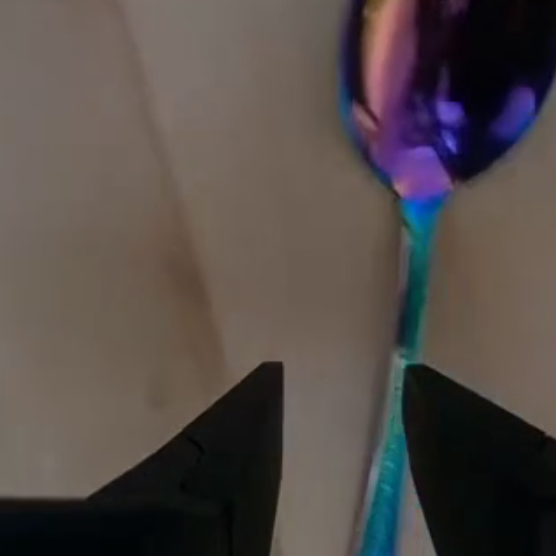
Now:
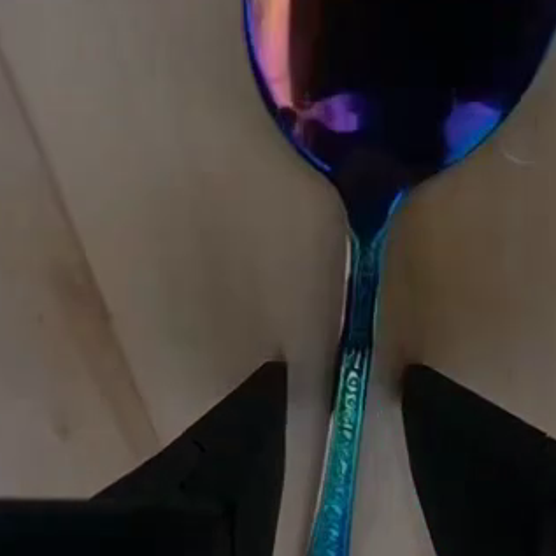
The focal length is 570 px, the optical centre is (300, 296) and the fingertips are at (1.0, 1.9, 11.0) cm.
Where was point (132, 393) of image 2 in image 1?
[223, 375]
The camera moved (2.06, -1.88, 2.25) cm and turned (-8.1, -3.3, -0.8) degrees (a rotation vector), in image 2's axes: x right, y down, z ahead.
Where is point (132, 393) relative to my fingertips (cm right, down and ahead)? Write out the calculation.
Match in image 1: (223, 375)
Lens distortion: small
Without the rotation = (223, 375) rotated by (8.1, 3.3, 0.8) degrees = (256, 293)
Parallax in x = 256 - 132 = 124 px
Pixels from centre = 256 - 300 = -44 px
Depth = (focal length * move right - pixels from centre * move ahead) / parallax = (570 * 2.06 - (-44) * 2.25) / 124 = (1174.2 - (-99)) / 124 = 1273.2 / 124 = 10.3 cm
Right of the camera = (x - centre x) * depth / focal length = (132 - 300) * 10.3 / 570 = -3.0 cm
Down from the camera = (y - centre y) * depth / focal length = (393 - 296) * 10.3 / 570 = 1.8 cm
Offset = (right, down, depth) - fingertips = (-3.0, 1.8, 10.3) - (1.0, 1.9, 11.0) = (-4.0, -0.1, -0.7) cm
Between the fingers? maybe
